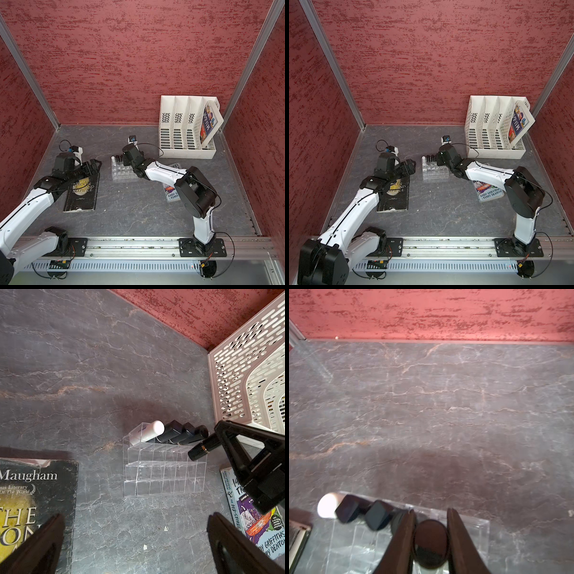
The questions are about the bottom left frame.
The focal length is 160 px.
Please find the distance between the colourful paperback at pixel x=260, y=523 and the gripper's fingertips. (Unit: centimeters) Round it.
42 cm

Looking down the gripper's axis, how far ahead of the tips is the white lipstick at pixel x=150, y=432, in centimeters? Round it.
12 cm

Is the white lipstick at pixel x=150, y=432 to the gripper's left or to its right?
Right

